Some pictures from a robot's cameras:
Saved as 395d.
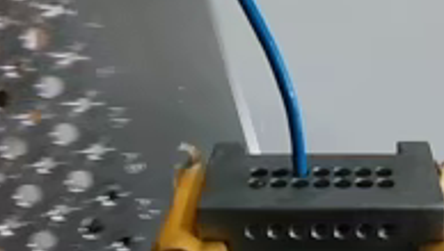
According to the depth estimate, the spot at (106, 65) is 0.292 m from the camera.
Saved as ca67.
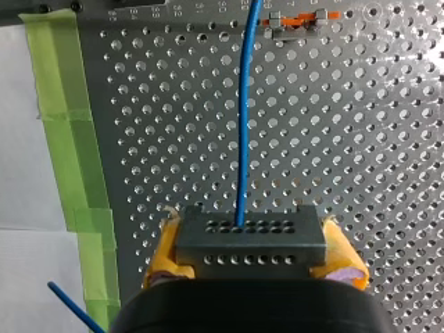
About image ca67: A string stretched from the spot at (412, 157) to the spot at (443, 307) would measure 0.168 m.
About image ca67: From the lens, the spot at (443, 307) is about 0.424 m away.
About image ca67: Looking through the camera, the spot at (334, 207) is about 0.410 m away.
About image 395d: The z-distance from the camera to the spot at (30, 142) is 0.289 m.
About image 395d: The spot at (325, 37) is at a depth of 0.320 m.
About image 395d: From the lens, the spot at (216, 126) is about 0.298 m away.
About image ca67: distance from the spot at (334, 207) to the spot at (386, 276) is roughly 0.094 m
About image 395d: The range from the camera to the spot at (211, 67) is 0.297 m.
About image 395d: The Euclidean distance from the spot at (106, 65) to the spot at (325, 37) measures 0.101 m.
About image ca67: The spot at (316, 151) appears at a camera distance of 0.397 m.
